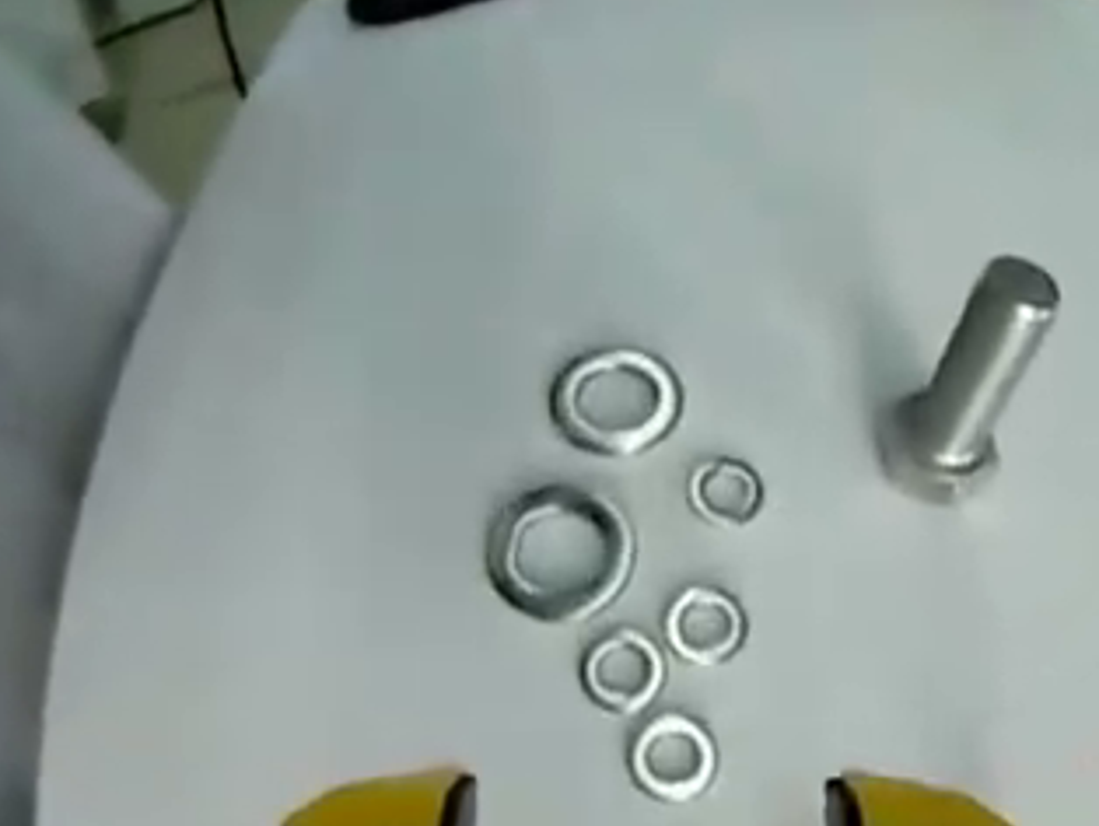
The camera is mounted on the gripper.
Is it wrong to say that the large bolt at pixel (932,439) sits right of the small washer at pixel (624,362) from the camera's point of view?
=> no
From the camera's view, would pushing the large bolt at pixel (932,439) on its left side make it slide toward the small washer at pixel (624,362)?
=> no
